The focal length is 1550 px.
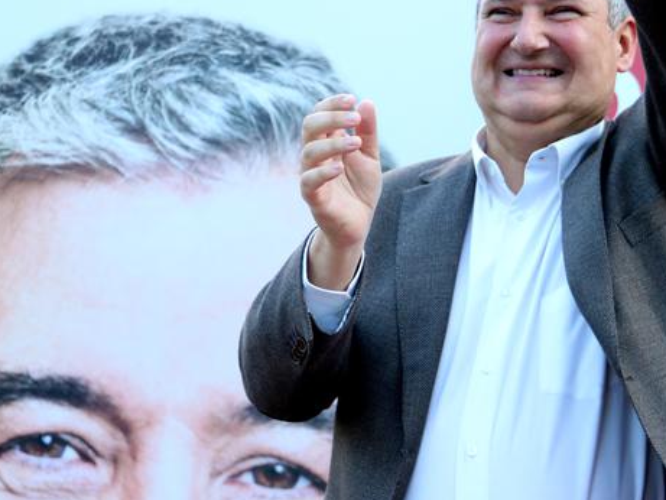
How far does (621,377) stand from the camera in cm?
175

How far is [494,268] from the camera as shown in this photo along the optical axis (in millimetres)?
1923

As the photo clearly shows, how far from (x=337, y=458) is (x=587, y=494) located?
0.34 metres

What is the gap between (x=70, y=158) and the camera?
138 inches

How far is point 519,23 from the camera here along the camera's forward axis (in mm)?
1940

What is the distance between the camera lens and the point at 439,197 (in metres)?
2.03

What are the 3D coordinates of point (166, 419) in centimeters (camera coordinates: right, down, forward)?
(-36, 36, 333)

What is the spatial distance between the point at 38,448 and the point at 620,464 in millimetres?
1887

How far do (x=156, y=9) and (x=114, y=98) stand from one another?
224mm

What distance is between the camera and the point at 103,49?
3.54m

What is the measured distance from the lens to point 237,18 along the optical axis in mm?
3490

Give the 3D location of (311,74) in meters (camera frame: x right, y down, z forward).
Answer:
(-0.05, -0.39, 3.45)

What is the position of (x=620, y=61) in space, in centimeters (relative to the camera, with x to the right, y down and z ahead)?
(38, -25, 203)

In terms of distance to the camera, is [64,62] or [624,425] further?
[64,62]

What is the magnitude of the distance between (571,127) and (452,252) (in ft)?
0.71

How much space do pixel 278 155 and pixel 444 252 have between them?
1.53 m

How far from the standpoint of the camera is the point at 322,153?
5.90ft

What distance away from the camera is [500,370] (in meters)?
1.85

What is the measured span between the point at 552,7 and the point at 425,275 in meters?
0.37

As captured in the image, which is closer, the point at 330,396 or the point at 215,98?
the point at 330,396

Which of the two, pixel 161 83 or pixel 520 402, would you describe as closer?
pixel 520 402
